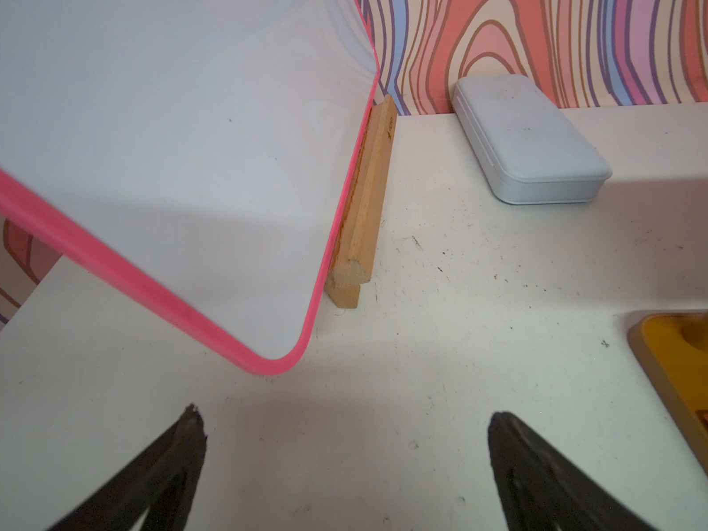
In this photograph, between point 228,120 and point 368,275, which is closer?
point 228,120

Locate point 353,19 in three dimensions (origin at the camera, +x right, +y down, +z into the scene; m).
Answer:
(-0.001, -0.232, 0.295)

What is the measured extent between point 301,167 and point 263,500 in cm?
15.6

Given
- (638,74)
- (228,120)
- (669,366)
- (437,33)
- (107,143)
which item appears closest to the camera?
(107,143)

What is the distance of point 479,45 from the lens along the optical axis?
0.35 metres

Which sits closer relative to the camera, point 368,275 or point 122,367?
point 368,275

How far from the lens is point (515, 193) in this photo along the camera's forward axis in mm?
254

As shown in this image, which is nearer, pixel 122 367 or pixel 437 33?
pixel 122 367

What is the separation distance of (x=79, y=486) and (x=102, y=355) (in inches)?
2.80

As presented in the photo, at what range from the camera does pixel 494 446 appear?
95 millimetres

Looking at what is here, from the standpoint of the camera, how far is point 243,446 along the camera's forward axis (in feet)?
0.52

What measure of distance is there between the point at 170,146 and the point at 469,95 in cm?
33.9

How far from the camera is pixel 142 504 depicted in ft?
0.22

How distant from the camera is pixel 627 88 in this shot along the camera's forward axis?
385mm

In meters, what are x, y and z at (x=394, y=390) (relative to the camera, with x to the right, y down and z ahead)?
(0.023, 0.067, 0.174)

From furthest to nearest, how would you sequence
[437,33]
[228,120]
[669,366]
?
[437,33]
[669,366]
[228,120]

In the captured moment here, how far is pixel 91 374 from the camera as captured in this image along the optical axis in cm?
18.6

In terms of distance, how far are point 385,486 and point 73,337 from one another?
22.5cm

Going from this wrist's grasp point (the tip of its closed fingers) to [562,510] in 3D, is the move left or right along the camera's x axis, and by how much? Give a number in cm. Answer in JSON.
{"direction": "right", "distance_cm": 4.8}

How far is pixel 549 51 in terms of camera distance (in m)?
0.36

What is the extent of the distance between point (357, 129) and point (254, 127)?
13.2 cm

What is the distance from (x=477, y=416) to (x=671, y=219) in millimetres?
235

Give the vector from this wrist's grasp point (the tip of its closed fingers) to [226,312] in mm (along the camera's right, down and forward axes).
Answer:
(-40, -34, 3)

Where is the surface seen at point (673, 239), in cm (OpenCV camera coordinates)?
(24.5, -1.9, 23.4)

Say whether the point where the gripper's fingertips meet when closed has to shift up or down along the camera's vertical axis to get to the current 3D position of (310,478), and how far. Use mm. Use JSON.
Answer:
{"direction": "down", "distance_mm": 50}

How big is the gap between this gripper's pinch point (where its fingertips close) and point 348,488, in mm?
73

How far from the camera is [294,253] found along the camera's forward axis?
13.6cm
